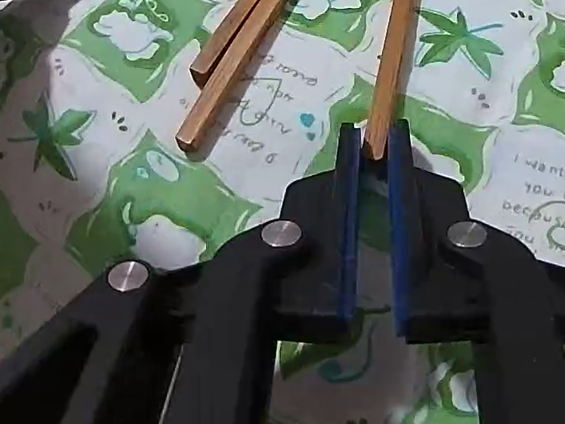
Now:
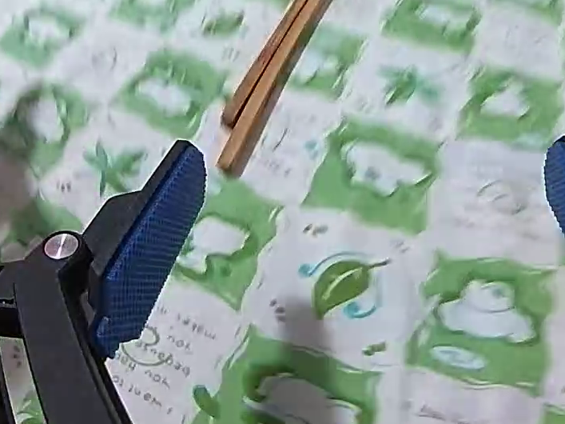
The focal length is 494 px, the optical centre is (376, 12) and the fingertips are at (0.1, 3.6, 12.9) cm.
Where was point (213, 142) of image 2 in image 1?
[178, 105]
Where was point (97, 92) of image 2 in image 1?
[51, 27]
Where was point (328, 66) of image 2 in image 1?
[345, 1]
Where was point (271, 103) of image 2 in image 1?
[261, 51]
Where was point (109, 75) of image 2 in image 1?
[68, 4]
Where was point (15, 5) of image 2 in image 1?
out of view
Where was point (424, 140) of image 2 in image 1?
[466, 125]
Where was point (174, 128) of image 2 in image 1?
[132, 80]
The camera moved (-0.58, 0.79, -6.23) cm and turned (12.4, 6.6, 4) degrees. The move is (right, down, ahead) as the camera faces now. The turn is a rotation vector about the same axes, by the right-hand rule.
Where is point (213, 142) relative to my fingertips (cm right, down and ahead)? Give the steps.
In image 1: (178, 105)
Lens distortion: large, but it has little effect on this depth
With the camera's turn undone = (178, 105) rotated by (-12.4, -6.6, -4) degrees = (102, 250)
Disparity in x = 102 − 213 = -111 px
Pixels from centre = 102 − 376 = -274 px
Depth = (focal length × move right − pixels from centre × move ahead) / disparity = (494 × (-0.58) − (-274) × (-6.23)) / (-111) = (-286.52 − 1707.02) / (-111) = -1993.54 / (-111) = 18.0 cm
Right of the camera ≈ -6.3 cm
Down from the camera ≈ 5.1 cm
From the fingertips = (right, down, depth) − fingertips = (-6.3, 5.1, 18.0) − (0.1, 3.6, 12.9) = (-6.4, 1.5, 5.1) cm
Is that point where the fingertips would close? no
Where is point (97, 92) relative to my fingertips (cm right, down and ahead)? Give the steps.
In image 1: (51, 27)
Lens distortion: too large to triangulate
Depth ≈ 18.8 cm
Right of the camera ≈ -12.1 cm
Down from the camera ≈ 3.5 cm
From the fingertips = (right, down, depth) − fingertips = (-12.1, 3.5, 18.8) − (0.1, 3.6, 12.9) = (-12.2, -0.1, 5.9) cm
Is that point where the fingertips would close? no
